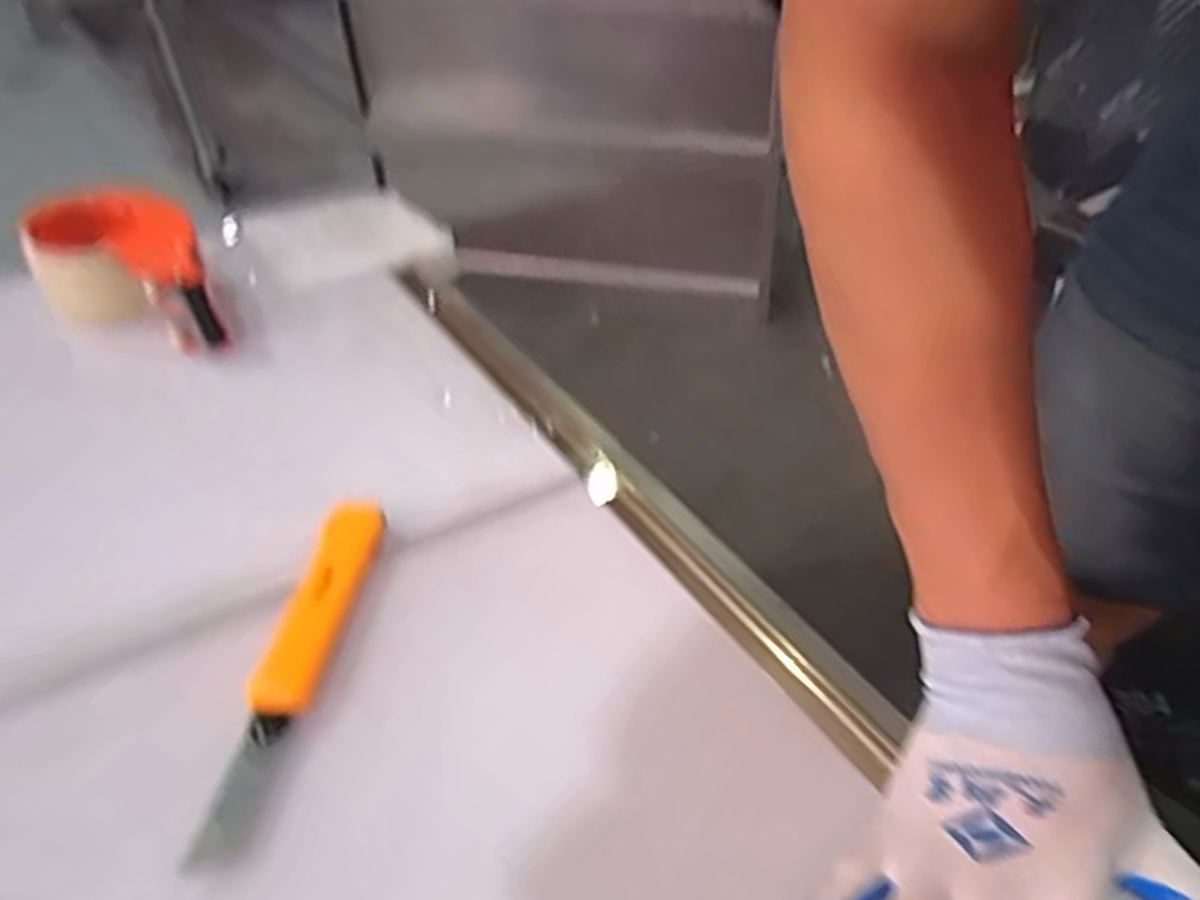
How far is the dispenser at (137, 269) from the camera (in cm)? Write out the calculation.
Endpoints: (23, 217), (228, 346)
True span ≈ 17.7 cm
Span in the image = √((228 − 23)² + (346 − 217)²) = 242 px
Focal length ≈ 930 px
Distance from the camera = focal length × true span / span in the image = 930 × 17.7 / 242 = 68.0 cm
